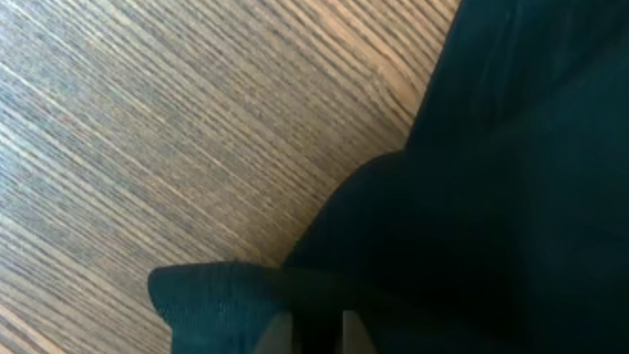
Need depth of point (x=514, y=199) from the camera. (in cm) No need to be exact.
Close to 20cm.
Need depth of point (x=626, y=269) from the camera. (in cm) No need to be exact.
Close to 21cm.
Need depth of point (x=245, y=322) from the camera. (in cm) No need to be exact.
Close to 18cm.
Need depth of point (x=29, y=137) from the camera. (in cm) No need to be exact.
Close to 17cm.
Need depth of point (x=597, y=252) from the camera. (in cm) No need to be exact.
Close to 21cm.
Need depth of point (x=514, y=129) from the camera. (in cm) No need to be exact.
Close to 19cm.
